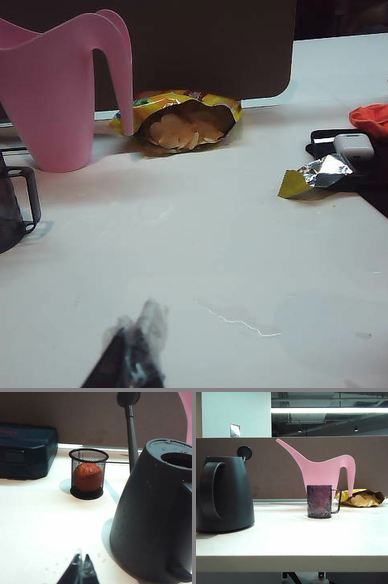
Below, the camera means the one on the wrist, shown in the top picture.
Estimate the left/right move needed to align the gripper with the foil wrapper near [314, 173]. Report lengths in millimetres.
180 millimetres to the right.
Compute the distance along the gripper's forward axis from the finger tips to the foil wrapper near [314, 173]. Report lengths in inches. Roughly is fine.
13 inches.
